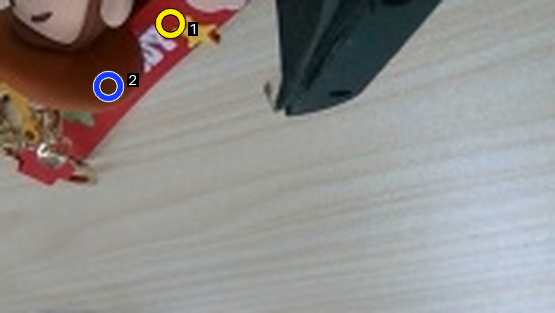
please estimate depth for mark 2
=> 13.0 centimetres
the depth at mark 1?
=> 14.4 centimetres
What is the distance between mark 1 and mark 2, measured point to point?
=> 2.3 centimetres
